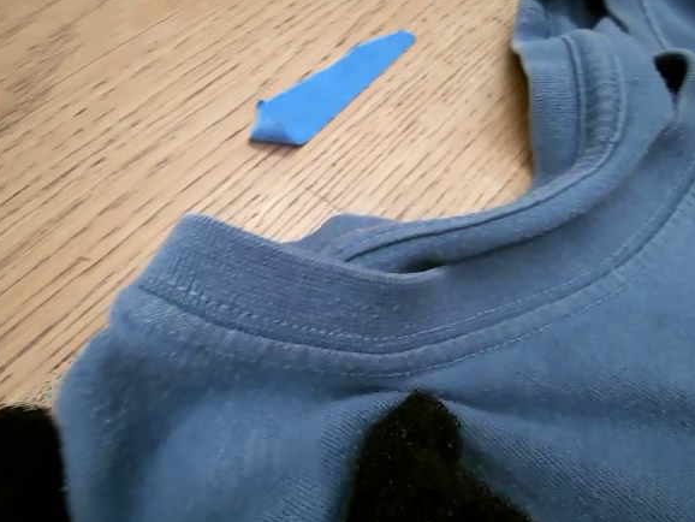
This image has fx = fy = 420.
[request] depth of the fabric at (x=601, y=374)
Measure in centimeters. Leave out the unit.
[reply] 7.4
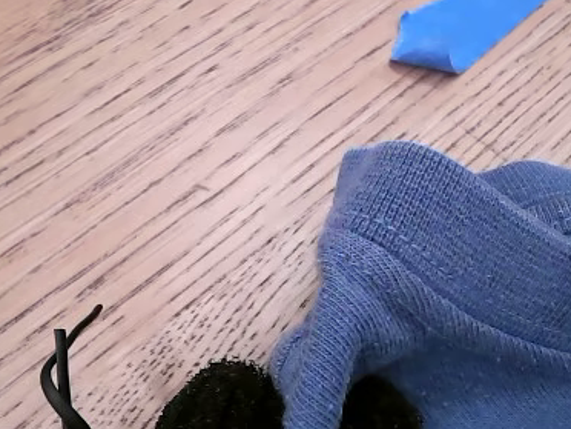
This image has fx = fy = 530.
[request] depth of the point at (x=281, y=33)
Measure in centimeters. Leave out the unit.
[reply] 11.3
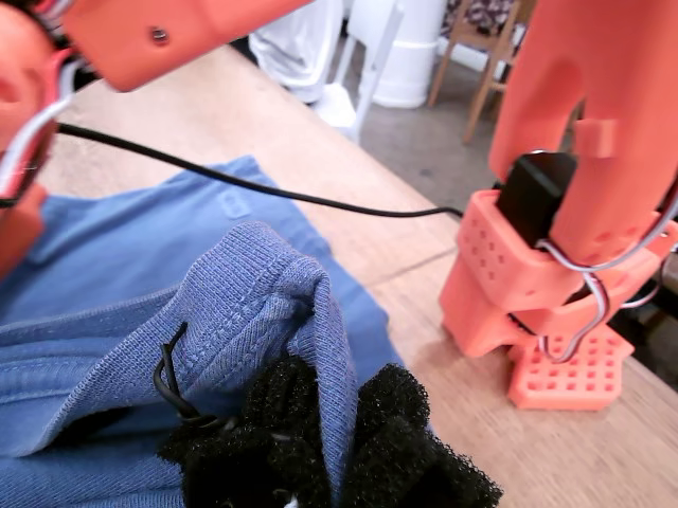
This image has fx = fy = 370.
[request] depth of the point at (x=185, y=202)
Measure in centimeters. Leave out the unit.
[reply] 32.1
